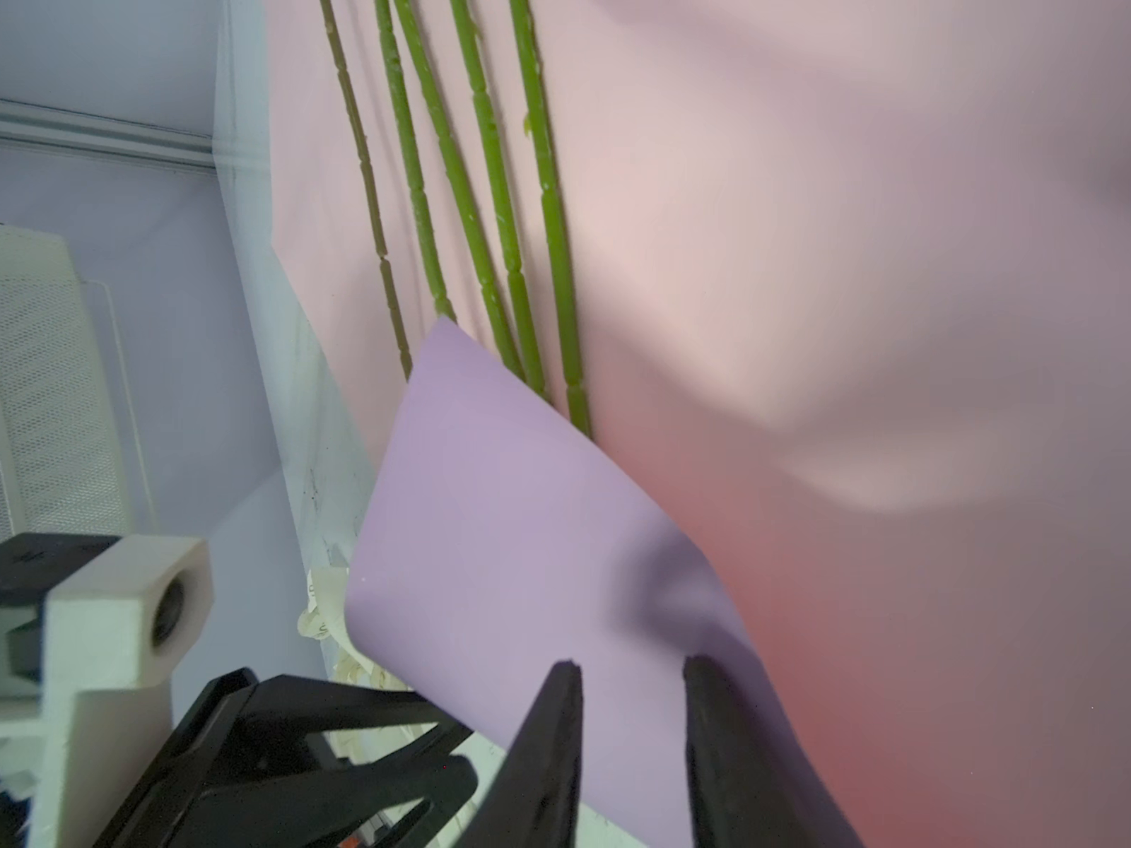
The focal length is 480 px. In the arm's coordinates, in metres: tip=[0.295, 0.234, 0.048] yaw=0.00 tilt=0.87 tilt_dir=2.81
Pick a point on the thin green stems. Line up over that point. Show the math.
Thin green stems: at (502, 218)
Going straight down, the gripper lands at: (657, 657)
Offset right in the picture ≈ -0.076 m
Offset up in the picture ≈ 0.092 m
Picture right, in the arm's axes = (cos(yaw), sin(yaw)) = (cos(0.00), sin(0.00)) = (1.000, 0.000)
Picture up, in the arm's axes = (-sin(yaw), cos(yaw)) = (0.000, 1.000)
Move = offset right × picture right + offset up × picture up = -0.076 × (1.000, 0.000) + 0.092 × (0.000, 1.000) = (-0.076, 0.092) m
Target = tip + move = (0.295, 0.234) + (-0.076, 0.092) = (0.219, 0.326) m
Distance to move = √((-0.076)² + 0.092²) = 0.119 m
Lined up before moving (within 0.02 m)? 0.119 ≥ 0.02, so no
